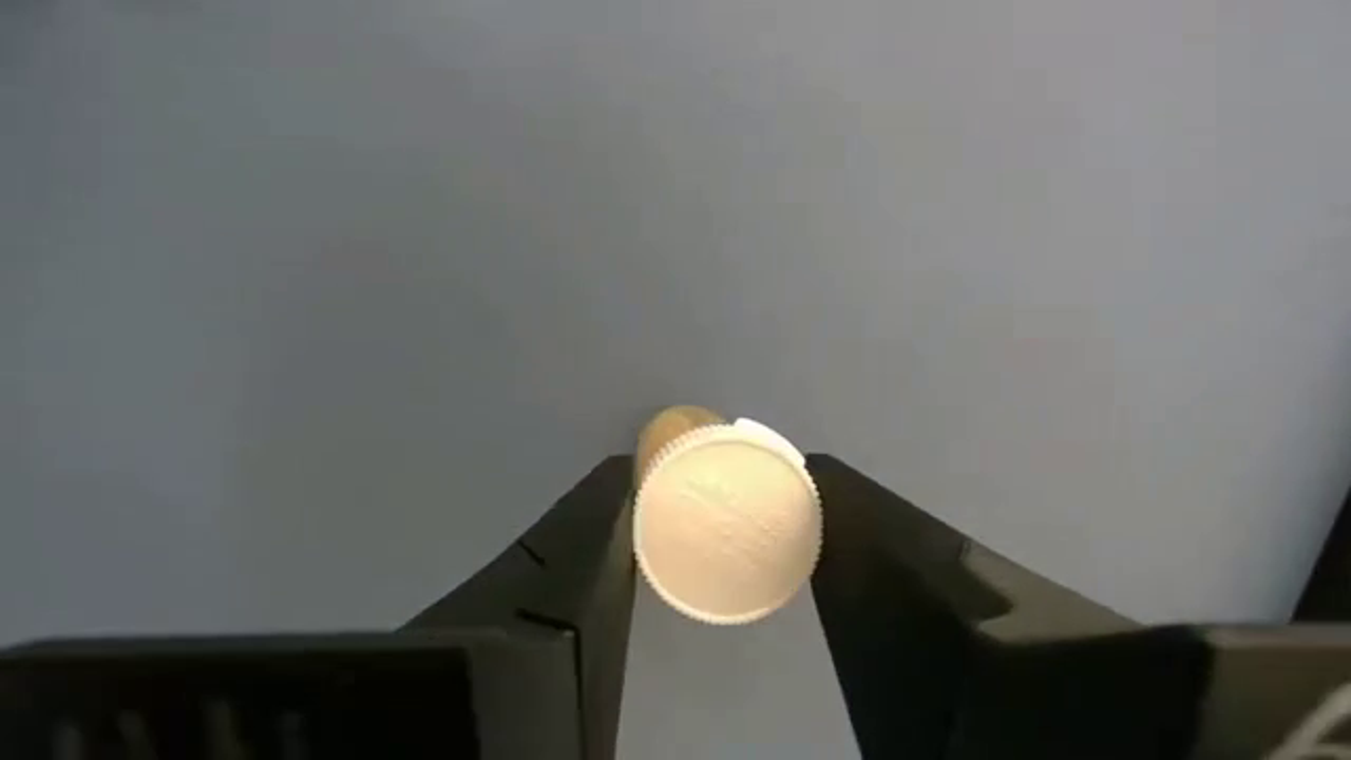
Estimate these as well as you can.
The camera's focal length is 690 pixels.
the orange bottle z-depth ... 0.09 m
